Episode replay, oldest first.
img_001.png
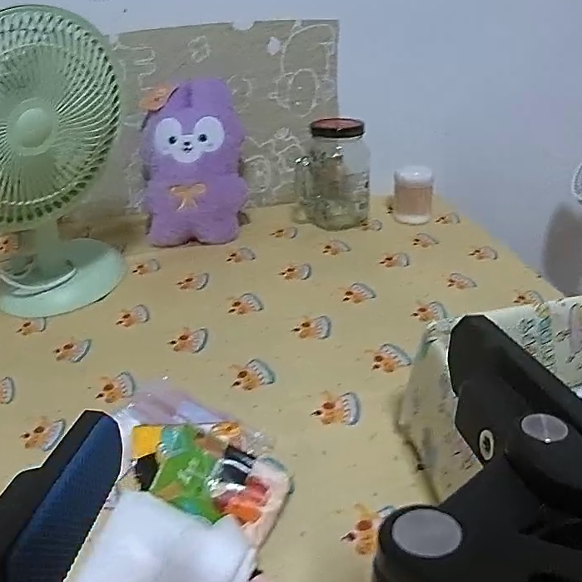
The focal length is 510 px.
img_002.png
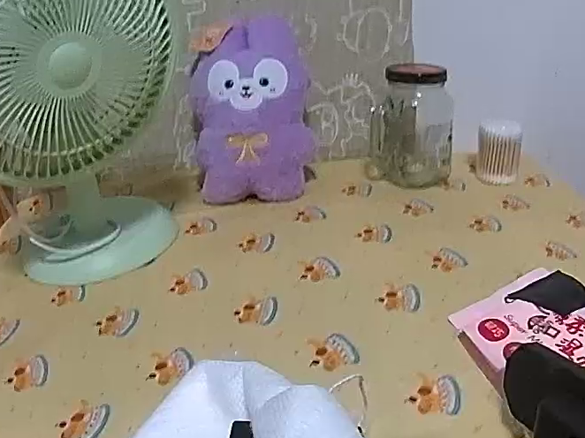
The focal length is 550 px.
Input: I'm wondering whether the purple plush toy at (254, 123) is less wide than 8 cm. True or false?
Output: false
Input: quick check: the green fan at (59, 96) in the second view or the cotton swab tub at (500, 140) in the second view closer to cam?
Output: the green fan
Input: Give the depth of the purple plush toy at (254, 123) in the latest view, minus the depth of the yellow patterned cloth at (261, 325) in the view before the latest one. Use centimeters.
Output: 8.5 cm
